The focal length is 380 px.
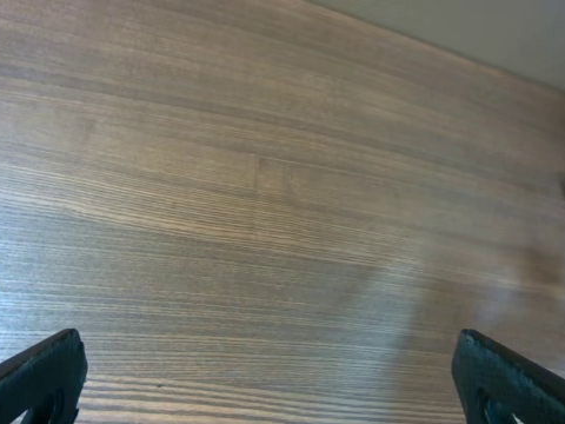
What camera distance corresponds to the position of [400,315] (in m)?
0.38

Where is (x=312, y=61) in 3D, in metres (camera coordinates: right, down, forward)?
(0.038, -0.192, 0.488)

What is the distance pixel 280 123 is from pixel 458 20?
0.34m

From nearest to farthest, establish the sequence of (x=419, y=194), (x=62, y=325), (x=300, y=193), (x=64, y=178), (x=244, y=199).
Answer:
(x=62, y=325) < (x=64, y=178) < (x=244, y=199) < (x=300, y=193) < (x=419, y=194)

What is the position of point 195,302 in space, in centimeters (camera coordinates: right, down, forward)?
(-7.3, 7.5, 31.8)

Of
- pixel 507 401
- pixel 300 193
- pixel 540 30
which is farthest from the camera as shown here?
pixel 540 30

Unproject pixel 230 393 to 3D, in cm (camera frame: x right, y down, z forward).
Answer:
(-4.1, 14.3, 29.8)

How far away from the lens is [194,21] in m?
0.45

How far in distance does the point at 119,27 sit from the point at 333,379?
0.42 meters

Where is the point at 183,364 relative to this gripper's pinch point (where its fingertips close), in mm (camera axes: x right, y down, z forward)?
(-74, 85, 200)

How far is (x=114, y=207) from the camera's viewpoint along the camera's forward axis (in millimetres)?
326

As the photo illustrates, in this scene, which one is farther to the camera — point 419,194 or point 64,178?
point 419,194

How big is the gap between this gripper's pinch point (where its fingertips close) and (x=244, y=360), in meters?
0.24

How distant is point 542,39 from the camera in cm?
58.7

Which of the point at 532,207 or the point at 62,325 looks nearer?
the point at 62,325

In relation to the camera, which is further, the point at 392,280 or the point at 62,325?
the point at 392,280

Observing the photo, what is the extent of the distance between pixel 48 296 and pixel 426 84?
1.737 feet

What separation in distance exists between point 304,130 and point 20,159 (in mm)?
278

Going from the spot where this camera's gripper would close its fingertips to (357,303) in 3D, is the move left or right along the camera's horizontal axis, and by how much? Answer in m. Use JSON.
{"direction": "right", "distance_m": 0.075}

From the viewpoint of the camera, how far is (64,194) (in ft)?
1.03

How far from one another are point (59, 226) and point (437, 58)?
561mm

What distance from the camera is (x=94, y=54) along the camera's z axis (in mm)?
382

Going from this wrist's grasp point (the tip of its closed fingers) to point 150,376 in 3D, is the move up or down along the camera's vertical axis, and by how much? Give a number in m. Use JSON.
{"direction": "down", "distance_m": 0.090}

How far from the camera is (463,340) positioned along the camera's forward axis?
93 millimetres

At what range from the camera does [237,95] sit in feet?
1.39

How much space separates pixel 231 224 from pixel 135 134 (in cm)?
12.6

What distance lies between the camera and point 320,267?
37.1cm
